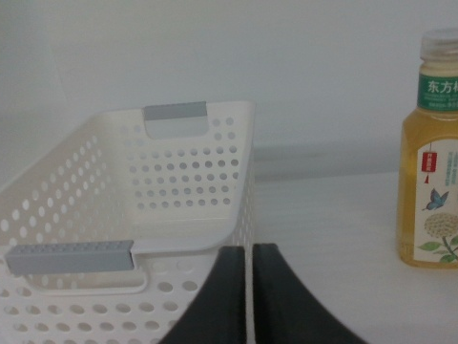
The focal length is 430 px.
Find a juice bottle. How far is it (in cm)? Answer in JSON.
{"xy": [443, 148], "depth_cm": 33.9}
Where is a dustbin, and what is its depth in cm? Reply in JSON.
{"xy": [117, 220], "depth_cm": 49.6}
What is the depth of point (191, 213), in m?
0.516
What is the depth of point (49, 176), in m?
0.369
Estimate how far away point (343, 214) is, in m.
0.495
